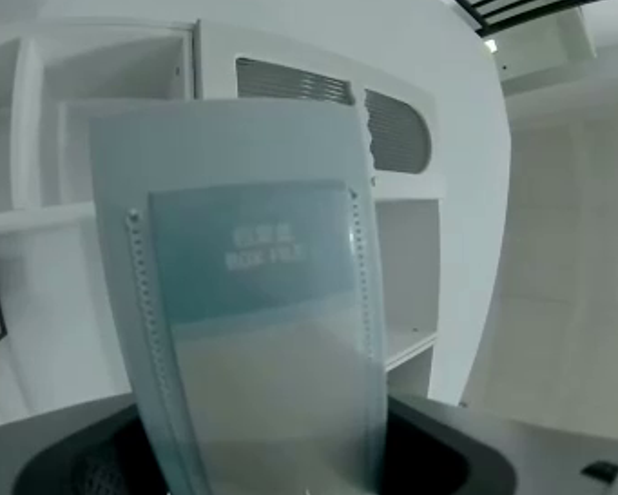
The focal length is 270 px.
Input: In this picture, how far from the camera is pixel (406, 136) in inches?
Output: About 24.8 in.
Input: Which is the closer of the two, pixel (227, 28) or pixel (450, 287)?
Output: Looks like pixel (227, 28).
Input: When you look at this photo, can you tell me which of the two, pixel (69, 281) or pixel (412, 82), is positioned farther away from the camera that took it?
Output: Pixel (412, 82) lies farther out.
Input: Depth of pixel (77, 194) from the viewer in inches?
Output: Maybe 17.7 in.
